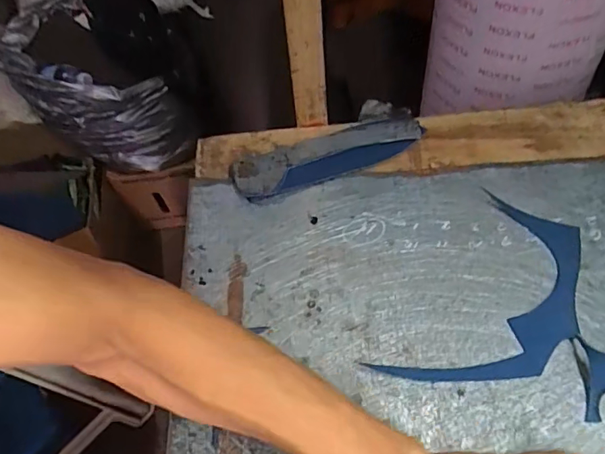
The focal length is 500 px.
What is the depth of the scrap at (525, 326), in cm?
46.9
